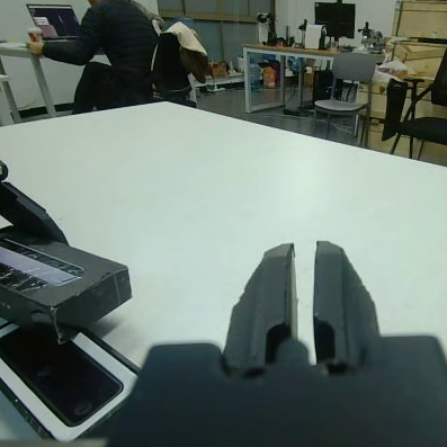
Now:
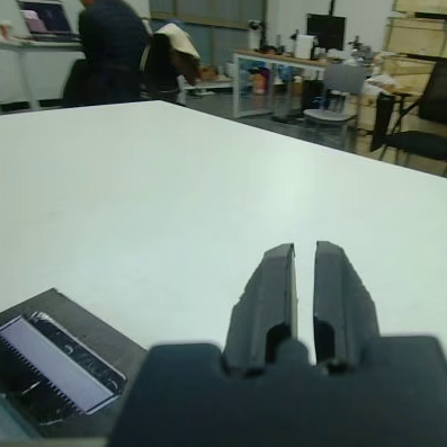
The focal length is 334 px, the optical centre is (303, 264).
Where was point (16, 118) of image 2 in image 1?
[30, 126]
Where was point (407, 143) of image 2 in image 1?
[420, 130]
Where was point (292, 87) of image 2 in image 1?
[303, 78]
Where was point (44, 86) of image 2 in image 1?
[59, 90]
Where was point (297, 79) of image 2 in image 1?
[308, 70]
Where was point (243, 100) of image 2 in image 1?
[255, 94]
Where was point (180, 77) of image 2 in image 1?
[190, 75]
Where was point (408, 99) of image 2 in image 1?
[420, 85]
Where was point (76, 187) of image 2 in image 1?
[85, 192]
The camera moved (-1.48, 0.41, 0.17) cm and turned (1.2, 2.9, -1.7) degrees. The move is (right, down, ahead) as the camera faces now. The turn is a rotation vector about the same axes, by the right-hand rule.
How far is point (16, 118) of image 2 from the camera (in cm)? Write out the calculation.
In image 1: (30, 126)
Lens distortion: too large to triangulate
Depth ≈ 58.7 cm
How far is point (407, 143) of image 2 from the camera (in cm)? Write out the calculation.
In image 1: (420, 130)
Lens distortion: small
Corrected for the turn = (420, 130) rotated by (-1.2, -2.9, 1.7) degrees = (404, 143)
Disparity in x = 404 − 407 = -3 px, too small to triangulate
Depth ≈ 190.5 cm
